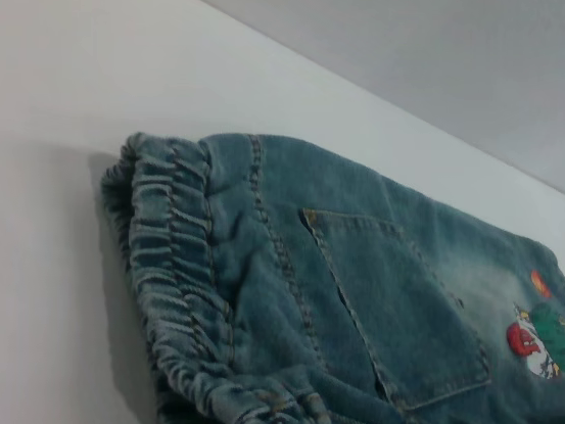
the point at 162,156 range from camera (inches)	10.3
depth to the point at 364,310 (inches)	13.4
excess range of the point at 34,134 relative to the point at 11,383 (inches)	2.5
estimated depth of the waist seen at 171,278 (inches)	9.9
